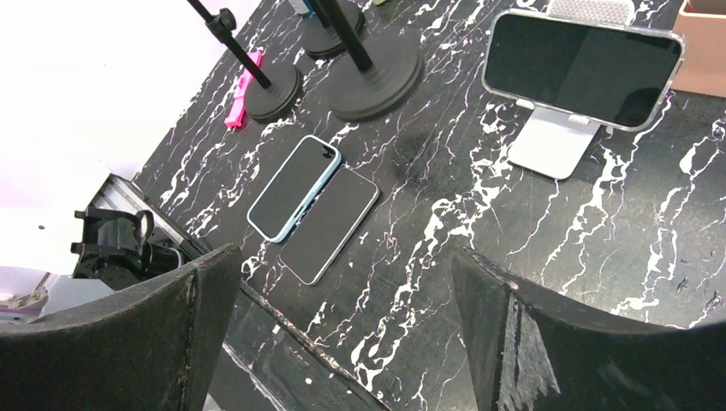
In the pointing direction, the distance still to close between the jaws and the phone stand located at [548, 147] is 8.3 in.
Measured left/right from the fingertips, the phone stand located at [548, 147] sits 7.9 in to the right.
